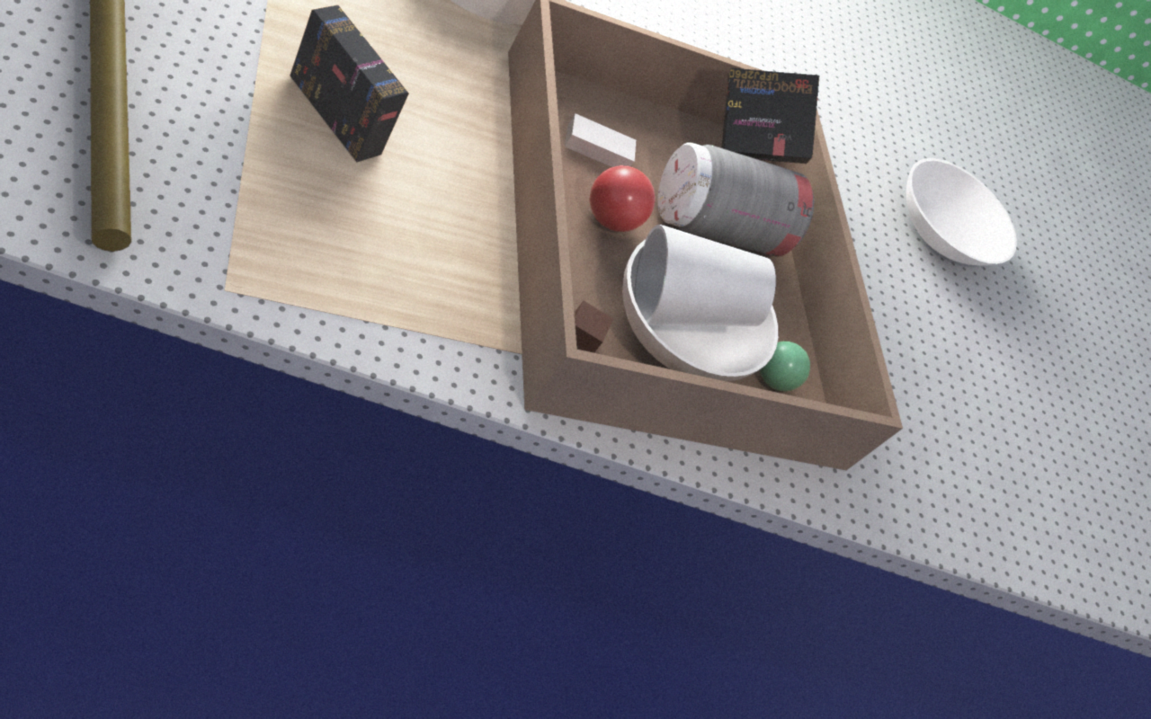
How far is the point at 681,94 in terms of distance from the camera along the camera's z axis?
1.097 meters

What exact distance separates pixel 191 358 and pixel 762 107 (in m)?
0.818

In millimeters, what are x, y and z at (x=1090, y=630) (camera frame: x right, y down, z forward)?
(465, 245, 994)

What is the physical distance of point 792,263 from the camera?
1060 millimetres

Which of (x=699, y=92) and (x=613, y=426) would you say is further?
(x=699, y=92)

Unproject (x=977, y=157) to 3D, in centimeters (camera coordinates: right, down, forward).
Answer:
(48.9, -24.6, 133.9)

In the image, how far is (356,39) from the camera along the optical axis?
856 millimetres

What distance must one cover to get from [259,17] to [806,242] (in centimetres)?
53.2

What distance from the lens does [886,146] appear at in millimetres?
1261

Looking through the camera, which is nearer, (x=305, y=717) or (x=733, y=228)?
(x=733, y=228)

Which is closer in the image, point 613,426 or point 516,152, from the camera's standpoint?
point 613,426

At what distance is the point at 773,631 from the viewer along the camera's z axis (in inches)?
62.56

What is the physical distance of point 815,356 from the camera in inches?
39.40

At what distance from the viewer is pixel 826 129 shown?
1.224 meters

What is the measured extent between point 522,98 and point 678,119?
197 mm

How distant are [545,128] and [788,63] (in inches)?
18.58

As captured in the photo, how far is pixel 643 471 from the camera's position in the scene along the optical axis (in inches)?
33.39
